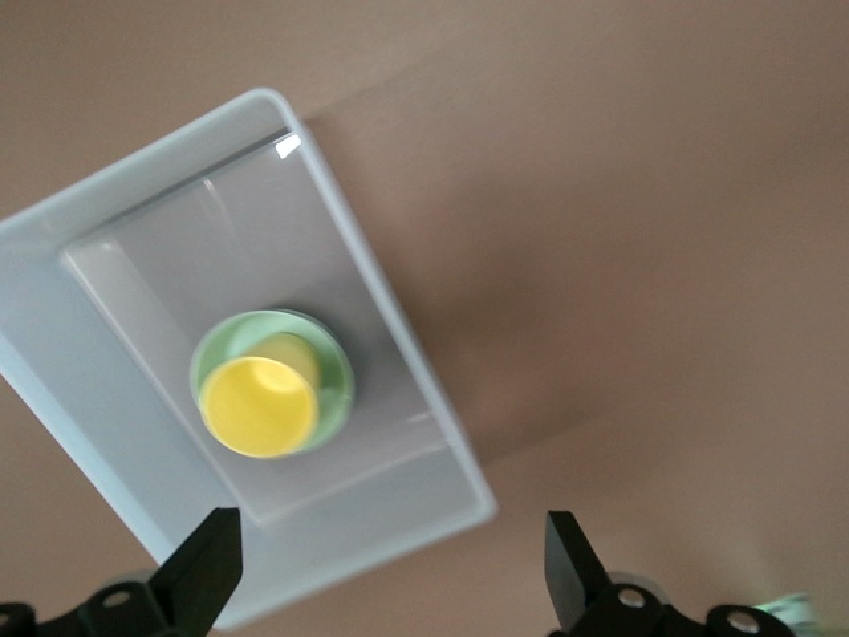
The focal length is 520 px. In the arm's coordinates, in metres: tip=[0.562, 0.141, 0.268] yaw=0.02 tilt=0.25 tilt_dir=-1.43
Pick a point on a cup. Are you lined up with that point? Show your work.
Cup: at (259, 405)
Where the gripper would land: (403, 327)
Error right in the image ≈ -0.101 m
Error up in the image ≈ -0.056 m
Image right, in the arm's axes = (cos(yaw), sin(yaw)) = (cos(0.02), sin(0.02)) = (1.000, 0.020)
Image up, in the arm's axes = (-sin(yaw), cos(yaw)) = (-0.020, 1.000)
Move = error right · image right + error up · image up = -0.101 · (1.000, 0.020) + (-0.056) · (-0.020, 1.000) = (-0.100, -0.058) m
Target = tip + move = (0.562, 0.141) + (-0.100, -0.058) = (0.462, 0.083) m
Length of the move = √((-0.100)² + (-0.058)²) = 0.116 m
Lined up (within 0.02 m)? 0.116 ≥ 0.02, so no
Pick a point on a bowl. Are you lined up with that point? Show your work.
Bowl: at (334, 368)
Where the gripper would land: (403, 327)
Error right in the image ≈ -0.057 m
Error up in the image ≈ -0.055 m
Image right, in the arm's axes = (cos(yaw), sin(yaw)) = (cos(0.02), sin(0.02)) = (1.000, 0.020)
Image up, in the arm's axes = (-sin(yaw), cos(yaw)) = (-0.020, 1.000)
Move = error right · image right + error up · image up = -0.057 · (1.000, 0.020) + (-0.055) · (-0.020, 1.000) = (-0.056, -0.056) m
Target = tip + move = (0.562, 0.141) + (-0.056, -0.056) = (0.506, 0.085) m
Length of the move = √((-0.056)² + (-0.056)²) = 0.079 m
Lined up (within 0.02 m)? 0.079 ≥ 0.02, so no
